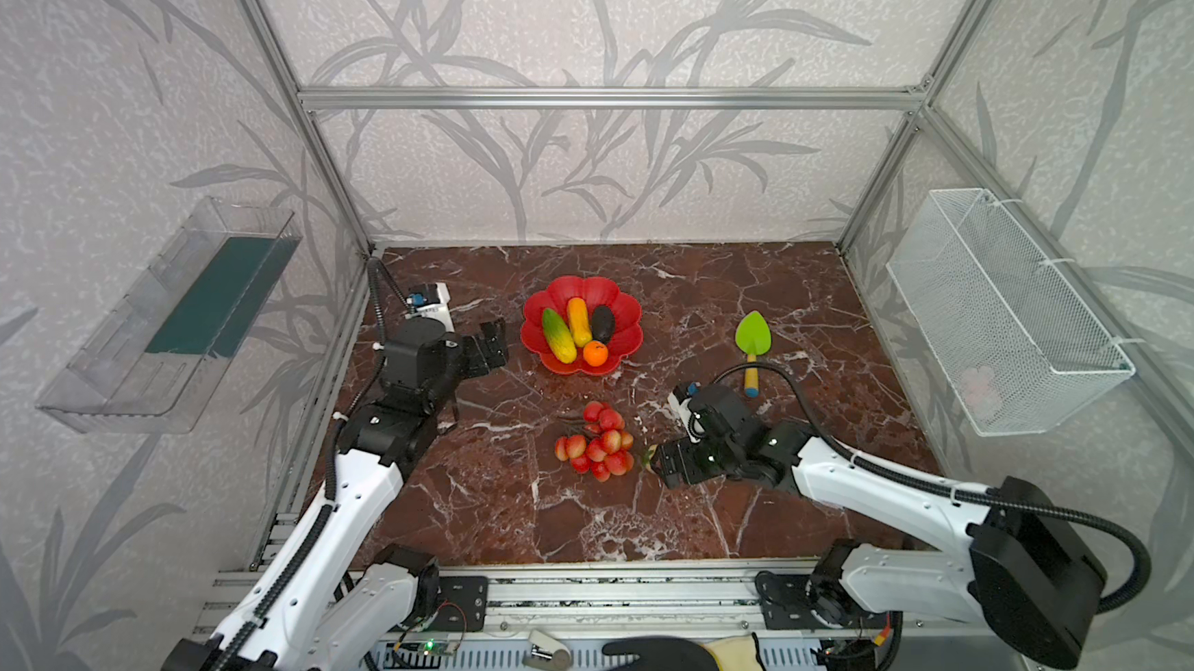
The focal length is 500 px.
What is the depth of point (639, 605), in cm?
76.9
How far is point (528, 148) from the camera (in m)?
1.075
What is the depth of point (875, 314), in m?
1.165
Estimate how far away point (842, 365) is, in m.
1.031
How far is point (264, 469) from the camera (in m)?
0.899
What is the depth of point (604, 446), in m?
0.835
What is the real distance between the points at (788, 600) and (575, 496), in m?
0.354
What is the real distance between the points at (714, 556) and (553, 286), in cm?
59.7
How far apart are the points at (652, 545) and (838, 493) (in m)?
0.361
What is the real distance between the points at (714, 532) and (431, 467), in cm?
49.4
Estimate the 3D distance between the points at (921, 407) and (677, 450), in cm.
60.4
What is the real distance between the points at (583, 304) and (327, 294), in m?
0.569
